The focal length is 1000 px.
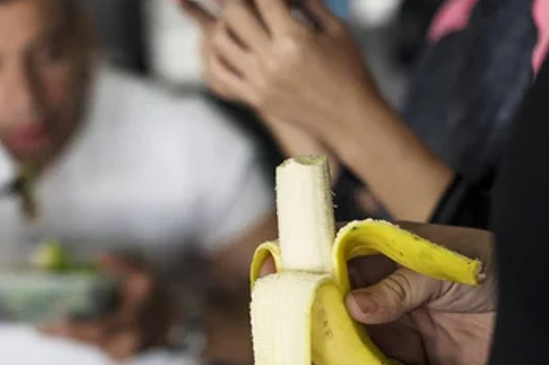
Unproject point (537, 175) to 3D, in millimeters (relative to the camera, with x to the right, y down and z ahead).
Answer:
(73, -2, 278)

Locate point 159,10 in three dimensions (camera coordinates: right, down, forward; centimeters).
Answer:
(-28, -42, 248)

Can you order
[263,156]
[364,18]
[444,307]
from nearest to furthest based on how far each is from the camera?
[444,307]
[263,156]
[364,18]

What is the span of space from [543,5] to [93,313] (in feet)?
1.89

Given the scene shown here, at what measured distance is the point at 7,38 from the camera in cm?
103

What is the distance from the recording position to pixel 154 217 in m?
1.09

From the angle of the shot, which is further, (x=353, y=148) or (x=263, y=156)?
(x=263, y=156)

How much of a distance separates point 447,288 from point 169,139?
0.77m

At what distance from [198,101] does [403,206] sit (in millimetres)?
699

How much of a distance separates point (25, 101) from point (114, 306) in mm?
252

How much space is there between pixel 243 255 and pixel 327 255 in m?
0.50

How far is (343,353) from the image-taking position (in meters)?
0.34

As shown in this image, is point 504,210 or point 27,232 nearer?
point 504,210

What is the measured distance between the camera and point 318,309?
0.33 metres

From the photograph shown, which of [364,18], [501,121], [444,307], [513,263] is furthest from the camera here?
[364,18]

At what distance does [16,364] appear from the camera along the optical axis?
1040 millimetres

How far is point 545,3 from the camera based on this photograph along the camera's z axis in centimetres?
44

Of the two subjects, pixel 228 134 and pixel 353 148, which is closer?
pixel 353 148

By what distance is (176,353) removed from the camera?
103 centimetres

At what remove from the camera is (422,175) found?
0.49 m

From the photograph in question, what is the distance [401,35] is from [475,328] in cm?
65

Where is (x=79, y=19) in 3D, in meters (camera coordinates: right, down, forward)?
(-0.22, -0.18, 1.11)

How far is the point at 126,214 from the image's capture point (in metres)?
1.09
